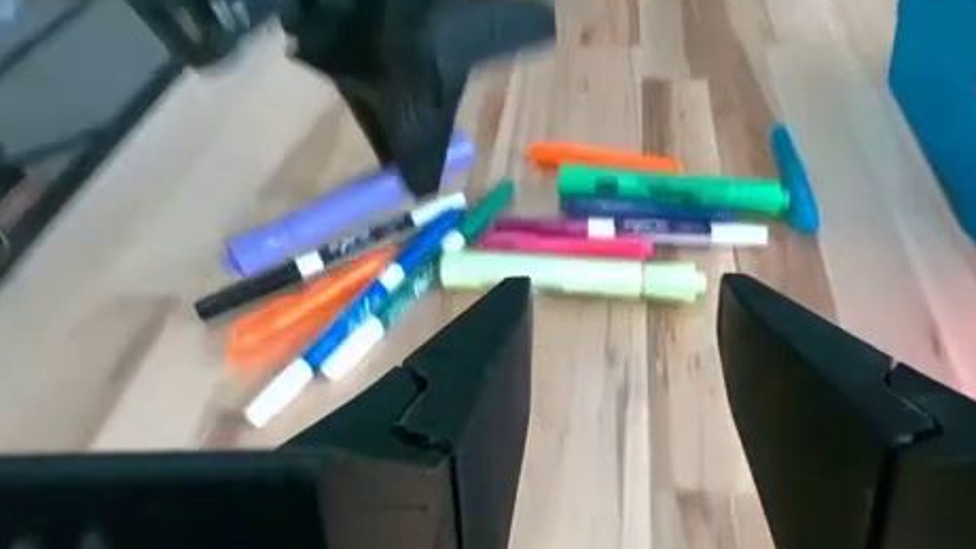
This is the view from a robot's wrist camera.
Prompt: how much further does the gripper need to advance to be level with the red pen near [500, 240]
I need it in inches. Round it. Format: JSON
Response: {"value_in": 9}

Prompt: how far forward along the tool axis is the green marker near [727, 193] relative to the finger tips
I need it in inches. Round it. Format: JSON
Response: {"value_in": 9}

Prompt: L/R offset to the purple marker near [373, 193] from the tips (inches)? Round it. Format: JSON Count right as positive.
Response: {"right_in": -5}

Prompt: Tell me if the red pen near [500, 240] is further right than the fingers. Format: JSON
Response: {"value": false}

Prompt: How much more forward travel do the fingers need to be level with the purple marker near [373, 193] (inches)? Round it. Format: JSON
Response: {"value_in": 10}

